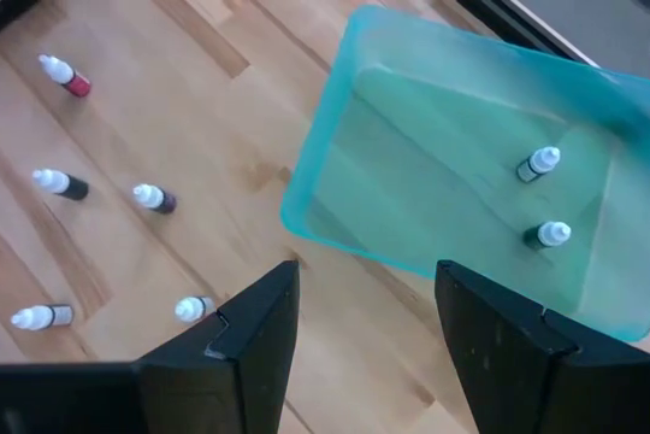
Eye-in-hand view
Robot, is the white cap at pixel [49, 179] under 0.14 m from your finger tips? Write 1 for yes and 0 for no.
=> 0
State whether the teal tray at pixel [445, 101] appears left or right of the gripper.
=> Right
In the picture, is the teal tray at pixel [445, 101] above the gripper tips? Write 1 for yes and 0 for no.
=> 1
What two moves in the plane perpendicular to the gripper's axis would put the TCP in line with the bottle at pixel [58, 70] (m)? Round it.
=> 0.25 m left, then 0.05 m up
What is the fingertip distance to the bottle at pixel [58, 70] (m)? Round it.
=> ~0.36 m
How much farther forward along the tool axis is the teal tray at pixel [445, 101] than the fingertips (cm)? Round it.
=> ~27 cm
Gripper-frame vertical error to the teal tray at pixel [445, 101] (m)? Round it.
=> 0.03 m up
